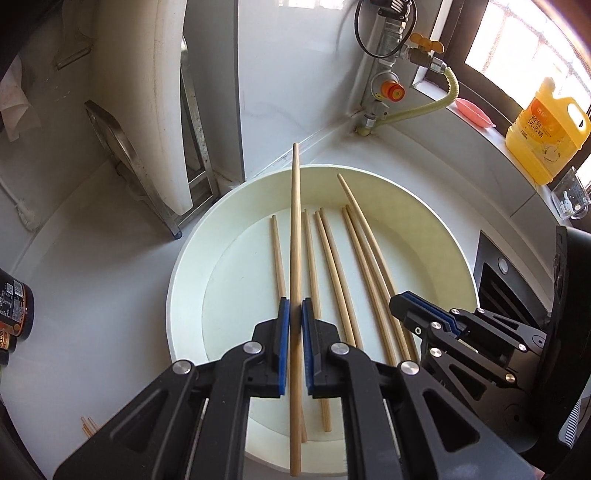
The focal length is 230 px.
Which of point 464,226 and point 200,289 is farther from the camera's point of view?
point 464,226

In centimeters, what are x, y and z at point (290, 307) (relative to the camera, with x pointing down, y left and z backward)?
(3.3, 0.2, -12.0)

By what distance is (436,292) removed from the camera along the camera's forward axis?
23.3 cm

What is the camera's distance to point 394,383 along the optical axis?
64mm

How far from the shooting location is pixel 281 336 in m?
0.09

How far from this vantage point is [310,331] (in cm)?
9.0

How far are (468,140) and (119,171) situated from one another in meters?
0.61

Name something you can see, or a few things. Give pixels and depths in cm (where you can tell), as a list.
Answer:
- single wooden chopstick (295,236): 14.6 cm
- white counter (92,258)
- white cutting board (162,92): 10.1 cm
- round white basin (184,280): 17.0 cm
- metal rack (122,147): 13.1 cm
- yellow jug (543,129)

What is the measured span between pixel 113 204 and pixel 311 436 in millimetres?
412

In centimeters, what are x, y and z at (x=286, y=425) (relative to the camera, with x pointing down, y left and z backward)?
(16.2, 0.7, -15.9)

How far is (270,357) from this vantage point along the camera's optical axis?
0.08 metres

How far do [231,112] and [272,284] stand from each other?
0.17 metres

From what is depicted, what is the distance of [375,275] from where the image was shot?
0.762 ft

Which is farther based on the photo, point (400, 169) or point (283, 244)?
point (400, 169)

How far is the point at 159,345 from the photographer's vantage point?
201 millimetres

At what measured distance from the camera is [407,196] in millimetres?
228

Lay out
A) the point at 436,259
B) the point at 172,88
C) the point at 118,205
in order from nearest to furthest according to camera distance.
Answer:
the point at 172,88 < the point at 436,259 < the point at 118,205

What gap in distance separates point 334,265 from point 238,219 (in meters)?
0.11
